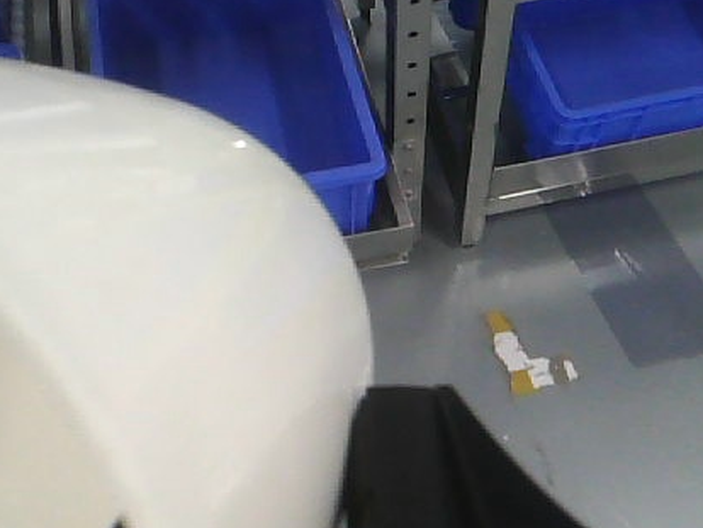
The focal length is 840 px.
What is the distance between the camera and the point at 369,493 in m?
0.09

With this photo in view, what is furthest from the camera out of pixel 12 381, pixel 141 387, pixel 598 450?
pixel 598 450

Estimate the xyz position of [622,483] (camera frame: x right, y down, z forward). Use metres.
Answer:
(0.371, 0.300, 1.198)

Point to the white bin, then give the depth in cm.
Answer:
[63, 333], 7.3 cm

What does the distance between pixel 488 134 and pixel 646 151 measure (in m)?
0.35

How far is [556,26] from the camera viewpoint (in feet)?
5.05

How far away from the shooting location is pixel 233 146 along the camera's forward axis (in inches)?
4.38

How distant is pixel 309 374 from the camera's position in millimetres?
98

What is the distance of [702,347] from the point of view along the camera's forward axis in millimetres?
1212

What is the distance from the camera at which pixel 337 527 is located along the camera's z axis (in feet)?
0.34

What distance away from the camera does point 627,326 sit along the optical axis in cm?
125.2

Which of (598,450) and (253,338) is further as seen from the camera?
(598,450)

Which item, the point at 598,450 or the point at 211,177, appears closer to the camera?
the point at 211,177

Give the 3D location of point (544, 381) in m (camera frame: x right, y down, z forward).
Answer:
(0.277, 0.168, 1.238)

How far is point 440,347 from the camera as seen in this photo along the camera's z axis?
1319 millimetres

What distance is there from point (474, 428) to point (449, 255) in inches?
48.75

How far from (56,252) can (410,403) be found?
51mm
